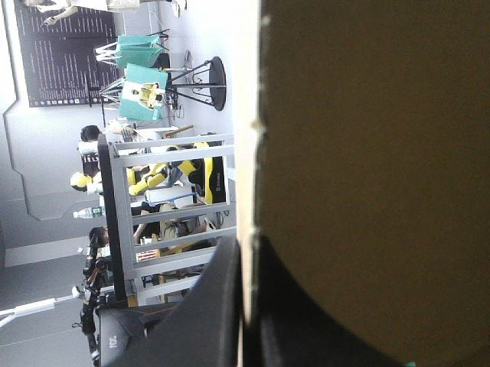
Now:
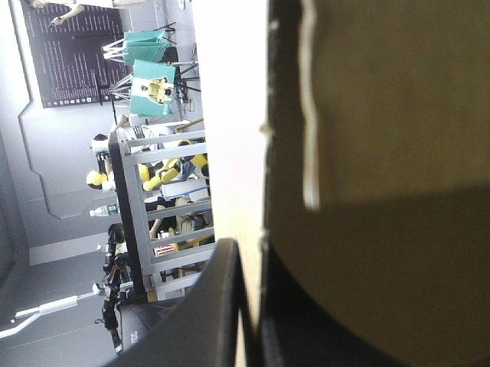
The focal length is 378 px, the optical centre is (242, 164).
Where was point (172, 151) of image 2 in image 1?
[160, 156]
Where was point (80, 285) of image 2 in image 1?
[57, 288]
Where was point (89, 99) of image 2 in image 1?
[77, 101]
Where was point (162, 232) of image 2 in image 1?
[145, 238]
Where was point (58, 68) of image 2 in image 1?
[48, 68]
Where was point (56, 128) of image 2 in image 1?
[42, 127]
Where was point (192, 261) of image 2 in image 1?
[174, 267]
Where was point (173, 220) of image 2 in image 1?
[157, 226]
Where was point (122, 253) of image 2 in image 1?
[104, 257]
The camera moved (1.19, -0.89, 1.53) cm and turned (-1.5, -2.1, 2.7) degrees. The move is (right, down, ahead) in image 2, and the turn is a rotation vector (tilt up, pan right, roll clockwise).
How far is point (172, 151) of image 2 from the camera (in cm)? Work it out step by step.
Match in image 1: (160, 156)
Lens distortion: small
Without the rotation = (160, 156) rotated by (1.5, 2.1, -2.7) degrees = (174, 150)
Disparity in x = 174 − 172 = 2 px, too small to triangulate
Depth by eye ≈ 199.9 cm
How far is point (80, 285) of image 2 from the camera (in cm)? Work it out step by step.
Match in image 1: (57, 288)
Lens distortion: small
Without the rotation = (57, 288) rotated by (1.5, 2.1, -2.7) degrees = (81, 283)
Disparity in y = 283 − 285 = -2 px, too small to triangulate
Depth by eye ≈ 509.2 cm
